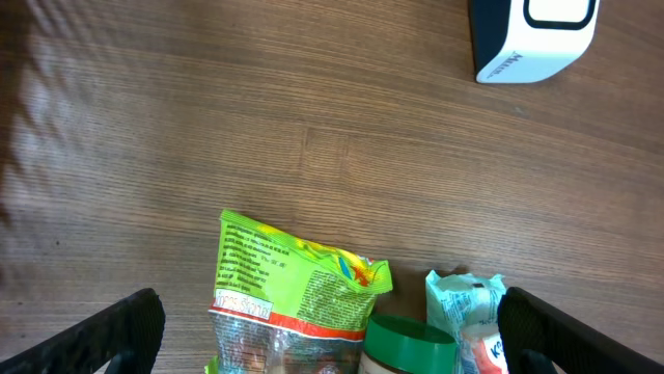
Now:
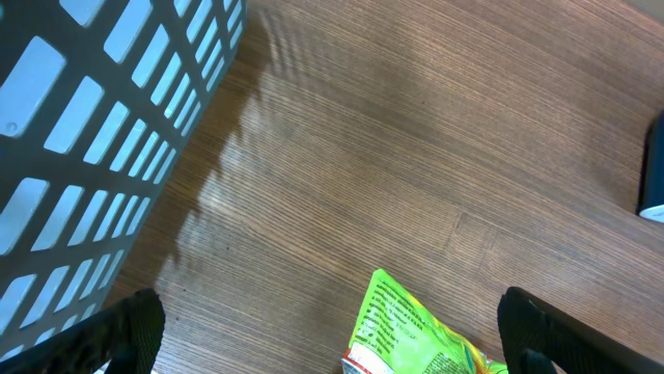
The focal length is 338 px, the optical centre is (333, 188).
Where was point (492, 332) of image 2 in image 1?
[369, 234]
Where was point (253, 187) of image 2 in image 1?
[65, 168]
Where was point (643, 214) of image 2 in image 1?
[479, 79]
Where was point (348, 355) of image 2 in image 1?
[213, 305]
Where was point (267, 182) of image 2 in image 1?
[80, 158]
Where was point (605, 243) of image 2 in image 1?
[454, 117]
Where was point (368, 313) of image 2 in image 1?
[224, 256]
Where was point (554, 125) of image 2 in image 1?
[378, 14]
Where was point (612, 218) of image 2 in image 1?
[455, 92]
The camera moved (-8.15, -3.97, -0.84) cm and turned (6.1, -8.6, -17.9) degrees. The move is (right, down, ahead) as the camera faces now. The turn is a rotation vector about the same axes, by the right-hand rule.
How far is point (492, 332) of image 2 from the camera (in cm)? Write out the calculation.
Match in image 1: (369, 234)
Lens distortion: small
Corrected for the turn = (369, 234) rotated by (-6.1, 8.6, 17.9) degrees = (400, 290)
Parallax in x = 400 - 492 = -92 px
Pixels from centre = 400 - 333 = 67 px
Depth = (focal length * move right - pixels from centre * move ahead) / parallax = (338 * (-8.15) - 67 * (-0.84)) / (-92) = (-2754.7 - (-56.28)) / (-92) = -2698.42 / (-92) = 29.3 cm
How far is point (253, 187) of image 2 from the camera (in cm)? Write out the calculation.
Match in image 1: (65, 168)
Lens distortion: small
Corrected for the turn = (65, 168) rotated by (-6.1, 8.6, 17.9) degrees = (152, 138)
Parallax in x = 152 - 253 = -101 px
Pixels from centre = 152 - 333 = -181 px
Depth = (focal length * move right - pixels from centre * move ahead) / parallax = (338 * (-8.15) - (-181) * (-0.84)) / (-101) = (-2754.7 - 152.04) / (-101) = -2906.74 / (-101) = 28.8 cm
